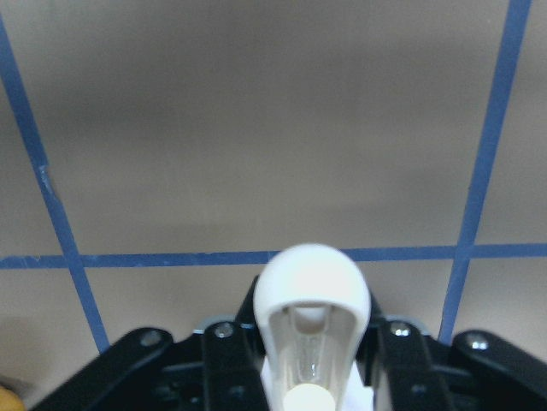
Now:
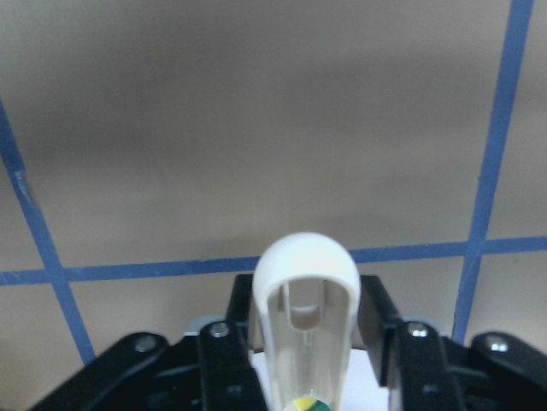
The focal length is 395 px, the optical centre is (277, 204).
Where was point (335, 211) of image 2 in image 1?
[333, 213]
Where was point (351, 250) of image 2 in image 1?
[347, 249]
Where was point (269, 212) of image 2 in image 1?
[272, 211]
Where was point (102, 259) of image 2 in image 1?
[116, 248]
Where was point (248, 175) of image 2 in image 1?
[253, 176]
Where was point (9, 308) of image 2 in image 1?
[29, 290]
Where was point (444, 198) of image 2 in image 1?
[436, 204]
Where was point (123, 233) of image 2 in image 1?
[136, 225]
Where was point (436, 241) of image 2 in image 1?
[427, 244]
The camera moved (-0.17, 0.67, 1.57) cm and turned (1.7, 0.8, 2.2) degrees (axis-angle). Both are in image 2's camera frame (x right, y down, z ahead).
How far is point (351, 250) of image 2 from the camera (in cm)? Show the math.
Match in image 1: (347, 249)
Lens distortion: small
Corrected for the turn = (347, 249) rotated by (-1.7, -0.8, -2.2) degrees = (343, 258)
Disparity in x = 343 − 351 = -8 px, too small to triangulate
Depth ≈ 22.4 cm
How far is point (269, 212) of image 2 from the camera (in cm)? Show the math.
Match in image 1: (272, 211)
Lens distortion: small
Corrected for the turn = (272, 211) rotated by (-1.7, -0.8, -2.2) degrees = (267, 223)
Disparity in y = 223 − 212 = 11 px
Pixels from centre = 223 − 204 = 19 px
Depth = (focal length × move down − pixels from centre × move ahead) ÷ disparity = (395 × 0.67 − 19 × 1.57) ÷ 11 = (264.65 − 29.83) ÷ 11 = 234.82 ÷ 11 = 21.3 cm
